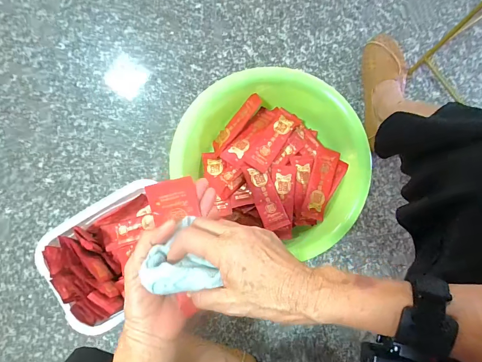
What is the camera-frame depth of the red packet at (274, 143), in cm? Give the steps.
Edge pixels: (288, 112), (250, 166)
Actual size across the view: about 12.4 cm
Size in the image = sqrt((288 - 250)^2 + (166 - 112)^2) = 66 px
Focal length: about 310 px
Distance from the camera = focal length * actual size / size in the image = 310 * 12.4 / 66 = 58.2 cm
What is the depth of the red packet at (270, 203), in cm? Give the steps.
Edge pixels: (249, 167), (276, 233)
Actual size across the view: about 13.1 cm
Size in the image = sqrt((276 - 249)^2 + (233 - 167)^2) = 71 px
Distance from the camera = focal length * actual size / size in the image = 310 * 13.1 / 71 = 57.2 cm
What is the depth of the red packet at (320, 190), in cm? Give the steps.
Edge pixels: (330, 149), (310, 223)
Actual size across the view: about 14.7 cm
Size in the image = sqrt((330 - 310)^2 + (223 - 149)^2) = 77 px
Distance from the camera = focal length * actual size / size in the image = 310 * 14.7 / 77 = 59.2 cm
